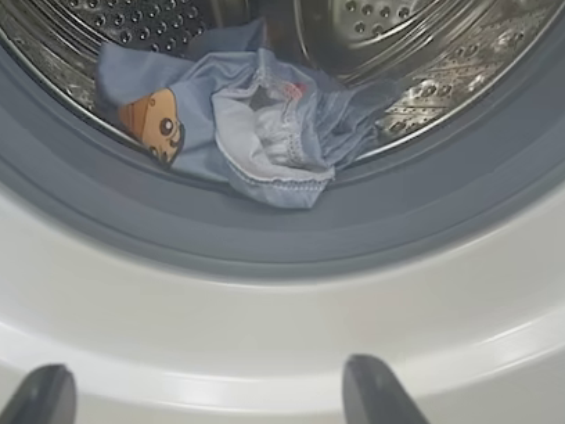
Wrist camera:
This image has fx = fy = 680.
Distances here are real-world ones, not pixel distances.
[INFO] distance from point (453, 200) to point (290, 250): 7.1 centimeters
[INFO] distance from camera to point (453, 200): 28.9 centimeters
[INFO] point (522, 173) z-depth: 28.3 centimeters
